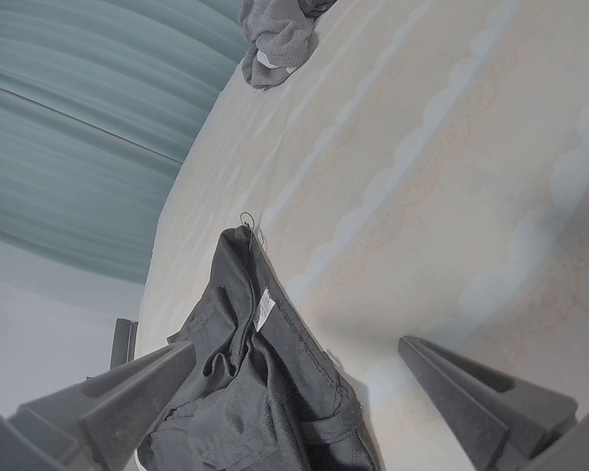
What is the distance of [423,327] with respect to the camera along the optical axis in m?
0.082

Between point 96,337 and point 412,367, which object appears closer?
point 412,367

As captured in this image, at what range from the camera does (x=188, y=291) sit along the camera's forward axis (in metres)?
0.338

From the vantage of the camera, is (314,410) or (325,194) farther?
(325,194)

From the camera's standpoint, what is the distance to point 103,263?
1.899 metres

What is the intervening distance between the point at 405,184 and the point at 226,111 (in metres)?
0.680

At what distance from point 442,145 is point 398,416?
0.414ft

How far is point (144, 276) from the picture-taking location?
2191 mm

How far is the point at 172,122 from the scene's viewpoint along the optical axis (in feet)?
4.202

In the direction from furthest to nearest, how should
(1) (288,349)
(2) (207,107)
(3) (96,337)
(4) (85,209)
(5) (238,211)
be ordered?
(3) (96,337)
(4) (85,209)
(2) (207,107)
(5) (238,211)
(1) (288,349)

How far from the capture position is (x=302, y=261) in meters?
0.153

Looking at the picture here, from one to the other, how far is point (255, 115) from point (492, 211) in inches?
14.27

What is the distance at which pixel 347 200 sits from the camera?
0.137 meters

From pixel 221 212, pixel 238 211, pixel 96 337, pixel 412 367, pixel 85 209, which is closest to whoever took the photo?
pixel 412 367

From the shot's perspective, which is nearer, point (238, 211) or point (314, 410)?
point (314, 410)

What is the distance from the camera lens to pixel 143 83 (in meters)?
1.051

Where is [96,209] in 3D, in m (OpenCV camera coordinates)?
(-1.677, -0.215, 1.508)

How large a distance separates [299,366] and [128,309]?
268.2 centimetres

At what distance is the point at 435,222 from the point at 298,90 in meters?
0.237

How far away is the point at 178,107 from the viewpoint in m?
1.227

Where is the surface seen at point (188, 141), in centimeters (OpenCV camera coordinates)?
(-73.6, -65.4, 140.6)

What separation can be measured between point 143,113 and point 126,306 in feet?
6.381

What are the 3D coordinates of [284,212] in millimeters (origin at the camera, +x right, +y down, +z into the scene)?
(-9, -19, 187)
